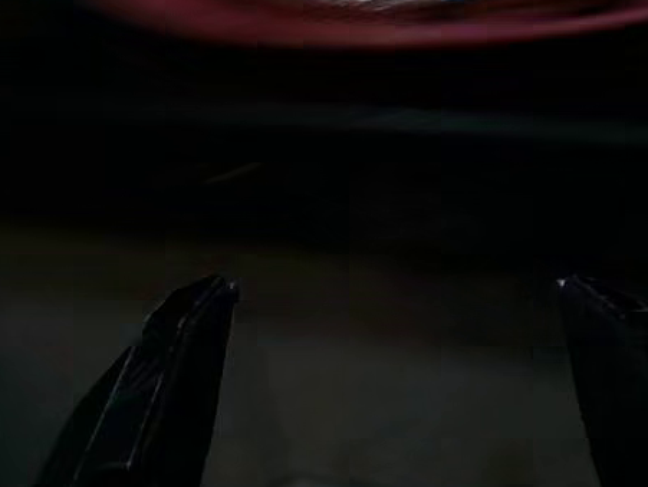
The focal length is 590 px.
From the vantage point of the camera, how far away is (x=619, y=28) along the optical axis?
0.13 m

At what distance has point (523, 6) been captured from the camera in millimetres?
137

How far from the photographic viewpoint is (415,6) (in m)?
0.14

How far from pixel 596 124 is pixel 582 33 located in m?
0.02

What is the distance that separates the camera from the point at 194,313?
9.4 centimetres

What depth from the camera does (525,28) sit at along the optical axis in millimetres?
135

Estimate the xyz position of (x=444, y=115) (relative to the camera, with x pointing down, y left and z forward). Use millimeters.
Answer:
(-31, -29, 139)

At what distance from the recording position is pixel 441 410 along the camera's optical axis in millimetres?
233

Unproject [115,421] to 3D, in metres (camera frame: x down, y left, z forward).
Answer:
(0.022, 0.025, 0.073)

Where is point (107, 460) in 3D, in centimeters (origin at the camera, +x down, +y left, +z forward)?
(2.5, 2.5, 6.9)

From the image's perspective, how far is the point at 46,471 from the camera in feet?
0.23

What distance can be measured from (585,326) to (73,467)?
3.12 inches

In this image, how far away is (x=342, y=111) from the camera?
0.484 feet

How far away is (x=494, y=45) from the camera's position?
13.5 centimetres
